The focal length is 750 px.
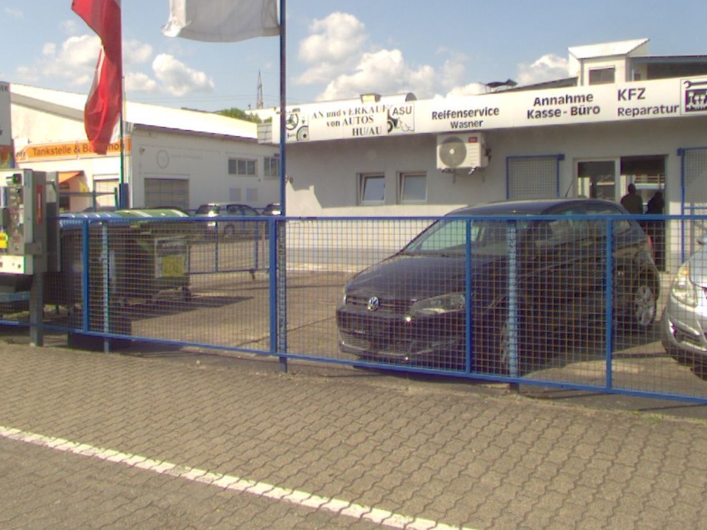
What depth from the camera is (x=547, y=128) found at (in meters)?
14.4

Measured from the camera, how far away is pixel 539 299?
5309 mm

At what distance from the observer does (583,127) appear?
1411 centimetres

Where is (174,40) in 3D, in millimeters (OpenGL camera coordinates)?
(-1425, 1719, -5801)

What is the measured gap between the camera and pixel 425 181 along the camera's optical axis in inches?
627

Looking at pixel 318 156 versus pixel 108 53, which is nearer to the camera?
pixel 108 53

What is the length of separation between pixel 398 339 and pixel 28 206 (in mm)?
3971

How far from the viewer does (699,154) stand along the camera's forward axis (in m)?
13.2

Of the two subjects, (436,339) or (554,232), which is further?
(436,339)

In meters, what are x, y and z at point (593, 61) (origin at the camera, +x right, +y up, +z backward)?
(23.53, 19.32, -74.58)

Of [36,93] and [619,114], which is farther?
[36,93]

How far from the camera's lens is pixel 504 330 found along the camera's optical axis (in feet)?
17.7

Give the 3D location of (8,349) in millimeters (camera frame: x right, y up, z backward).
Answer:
(-3459, -818, -7377)

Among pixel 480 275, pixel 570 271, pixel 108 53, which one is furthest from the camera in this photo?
pixel 108 53

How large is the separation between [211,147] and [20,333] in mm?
25356

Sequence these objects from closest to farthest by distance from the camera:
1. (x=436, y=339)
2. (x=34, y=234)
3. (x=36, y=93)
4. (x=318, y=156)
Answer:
1. (x=436, y=339)
2. (x=34, y=234)
3. (x=318, y=156)
4. (x=36, y=93)

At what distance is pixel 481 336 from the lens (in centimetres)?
557

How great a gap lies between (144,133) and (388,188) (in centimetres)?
1698

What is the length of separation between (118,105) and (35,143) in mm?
21771

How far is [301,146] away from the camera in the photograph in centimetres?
1705

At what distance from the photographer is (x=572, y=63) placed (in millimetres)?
77410

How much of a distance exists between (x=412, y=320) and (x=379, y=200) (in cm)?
1042

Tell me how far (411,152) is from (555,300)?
10837 mm
